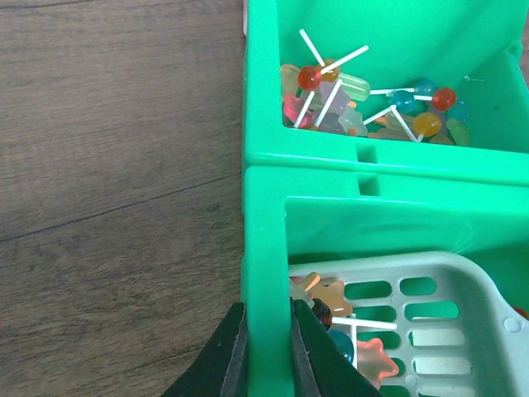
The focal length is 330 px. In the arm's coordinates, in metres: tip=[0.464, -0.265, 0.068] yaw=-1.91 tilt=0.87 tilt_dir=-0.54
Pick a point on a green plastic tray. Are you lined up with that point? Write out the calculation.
Green plastic tray: at (458, 43)
Spot straight below the gripper: (269, 319)
Error right in the image ~ 0.111 m
Error up in the image ~ 0.146 m
Image right, in the arm's axes = (cos(yaw), sin(yaw)) = (cos(-1.91), sin(-1.91)) = (-0.333, -0.943)
Image up, in the arm's axes = (-sin(yaw), cos(yaw)) = (0.943, -0.333)
Move = error right * image right + error up * image up = 0.111 * (-0.333, -0.943) + 0.146 * (0.943, -0.333) = (0.101, -0.153) m
Goal = tip + move = (0.464, -0.265) + (0.101, -0.153) = (0.565, -0.418) m
Length of the move = sqrt(0.101**2 + (-0.153)**2) = 0.183 m
Lined up (within 0.02 m)? 0.183 >= 0.02, so no
